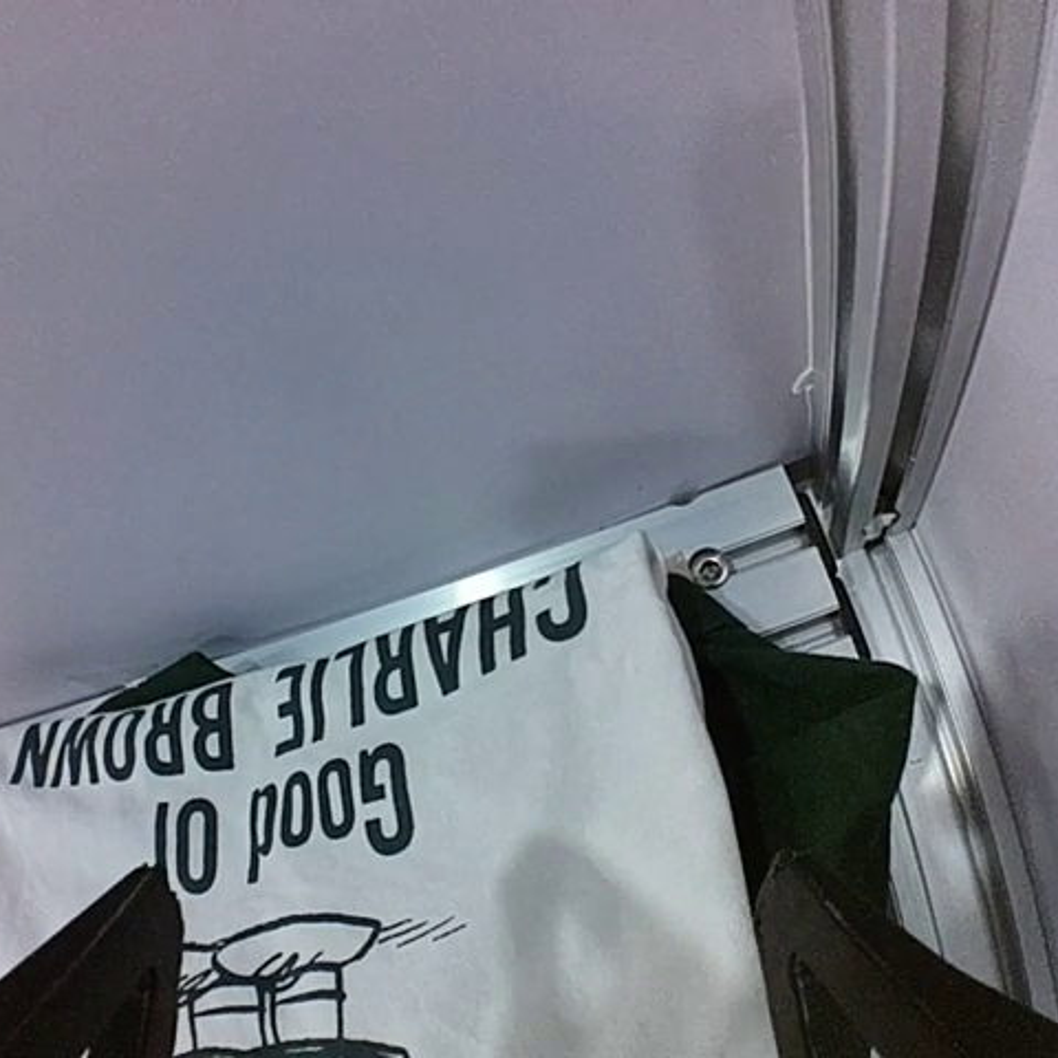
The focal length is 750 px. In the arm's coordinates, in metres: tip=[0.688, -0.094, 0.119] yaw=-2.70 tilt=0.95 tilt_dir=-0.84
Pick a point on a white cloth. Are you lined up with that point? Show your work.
White cloth: at (441, 838)
Going straight down, the gripper lands at: (585, 894)
Offset right in the image: about -0.035 m
Offset up in the image: about 0.014 m
Image right, in the arm's axes = (cos(yaw), sin(yaw)) = (cos(-2.70), sin(-2.70)) = (-0.904, -0.427)
Image up, in the arm's axes = (-sin(yaw), cos(yaw)) = (0.427, -0.904)
Move = offset right * image right + offset up * image up = -0.035 * (-0.904, -0.427) + 0.014 * (0.427, -0.904) = (0.038, 0.002) m
Target = tip + move = (0.688, -0.094) + (0.038, 0.002) = (0.726, -0.092) m
Distance to move = sqrt(0.038^2 + 0.002^2) = 0.038 m
Lined up (within 0.02 m)? 0.038 >= 0.02, so no
